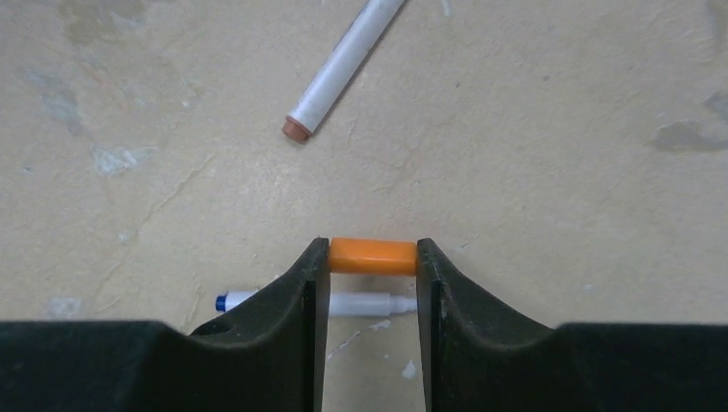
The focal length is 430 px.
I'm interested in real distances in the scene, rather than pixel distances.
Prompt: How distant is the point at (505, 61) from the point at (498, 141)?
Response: 3.6 centimeters

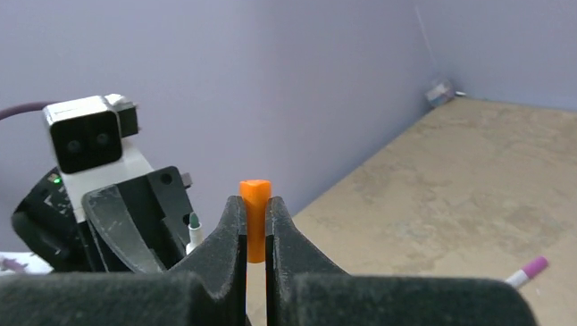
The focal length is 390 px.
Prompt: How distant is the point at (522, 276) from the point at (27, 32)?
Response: 75.1 centimeters

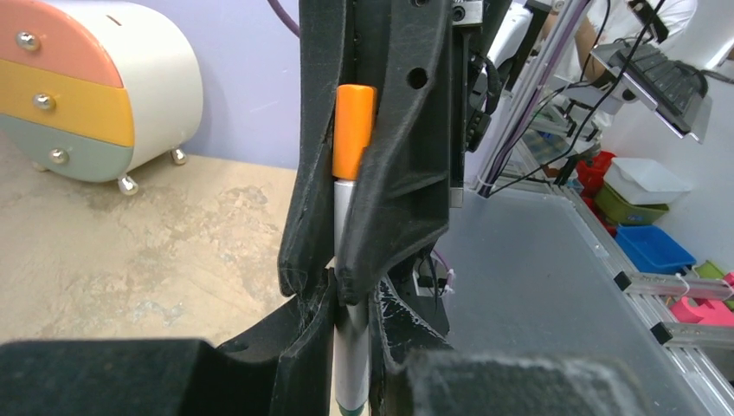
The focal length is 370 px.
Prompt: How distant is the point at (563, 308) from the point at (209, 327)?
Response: 55.8 centimeters

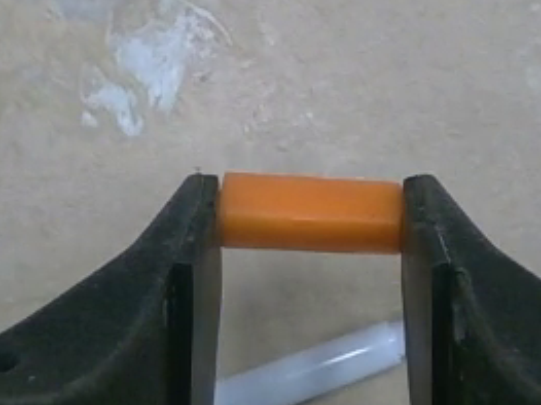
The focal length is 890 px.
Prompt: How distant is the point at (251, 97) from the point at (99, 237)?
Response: 4.5 centimeters

